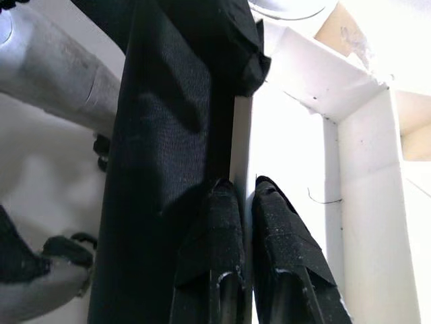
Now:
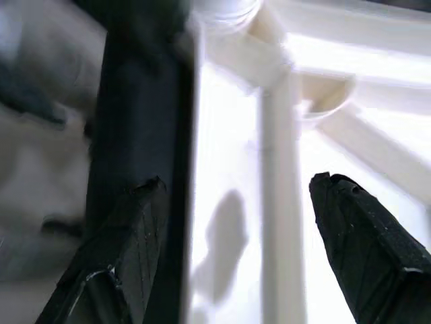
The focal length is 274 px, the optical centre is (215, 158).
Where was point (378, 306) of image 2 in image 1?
on the gripper
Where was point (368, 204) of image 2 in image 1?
on the gripper
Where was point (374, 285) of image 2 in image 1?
on the gripper
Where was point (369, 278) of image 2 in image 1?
on the gripper
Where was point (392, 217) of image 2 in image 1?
on the gripper
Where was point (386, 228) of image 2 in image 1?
on the gripper
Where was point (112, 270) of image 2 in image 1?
on the gripper
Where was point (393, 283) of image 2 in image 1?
on the gripper
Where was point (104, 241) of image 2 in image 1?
on the gripper
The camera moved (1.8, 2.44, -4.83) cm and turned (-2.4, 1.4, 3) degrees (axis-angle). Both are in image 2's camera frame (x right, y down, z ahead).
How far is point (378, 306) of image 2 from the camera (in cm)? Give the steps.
Match in image 1: it moves with the camera, so can't triangulate
Estimated depth ≈ 6.5 cm
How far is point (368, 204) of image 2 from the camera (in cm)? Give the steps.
Match in image 1: it moves with the camera, so can't triangulate
Estimated depth ≈ 7.4 cm
